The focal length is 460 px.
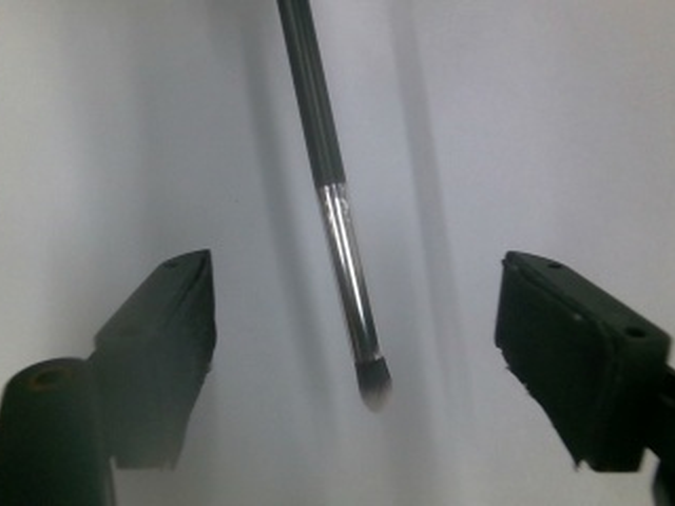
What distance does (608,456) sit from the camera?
72mm

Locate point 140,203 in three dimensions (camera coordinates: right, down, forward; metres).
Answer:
(-0.070, -0.018, 0.159)

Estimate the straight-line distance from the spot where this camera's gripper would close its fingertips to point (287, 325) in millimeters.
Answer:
52

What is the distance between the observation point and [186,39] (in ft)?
0.540

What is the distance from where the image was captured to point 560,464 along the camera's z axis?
154 millimetres

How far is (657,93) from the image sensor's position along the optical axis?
0.543 feet

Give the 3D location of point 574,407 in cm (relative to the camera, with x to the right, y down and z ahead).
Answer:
(3.9, 2.5, 7.6)

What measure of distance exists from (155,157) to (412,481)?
0.468 ft

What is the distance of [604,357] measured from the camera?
6.9 centimetres

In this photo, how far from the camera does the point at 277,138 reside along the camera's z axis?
162 mm

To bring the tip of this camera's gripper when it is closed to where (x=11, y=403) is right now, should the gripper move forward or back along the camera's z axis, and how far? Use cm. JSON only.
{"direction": "back", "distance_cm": 5.7}

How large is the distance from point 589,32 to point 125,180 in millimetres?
174

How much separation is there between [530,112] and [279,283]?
107mm

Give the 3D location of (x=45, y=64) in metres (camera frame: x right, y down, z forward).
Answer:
(-0.108, -0.070, 0.162)

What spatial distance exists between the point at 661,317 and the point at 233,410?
0.148m

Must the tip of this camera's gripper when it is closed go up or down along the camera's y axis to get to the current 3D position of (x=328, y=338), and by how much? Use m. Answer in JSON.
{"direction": "down", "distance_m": 0.023}

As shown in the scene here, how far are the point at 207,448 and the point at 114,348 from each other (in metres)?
0.101

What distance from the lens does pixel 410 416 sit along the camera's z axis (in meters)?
0.155

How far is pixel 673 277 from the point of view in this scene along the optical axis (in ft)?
0.526

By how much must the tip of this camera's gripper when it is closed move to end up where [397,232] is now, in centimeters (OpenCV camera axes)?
(1.7, -1.3, 4.7)

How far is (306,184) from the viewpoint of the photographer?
161 mm

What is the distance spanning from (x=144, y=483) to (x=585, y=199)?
0.179 m
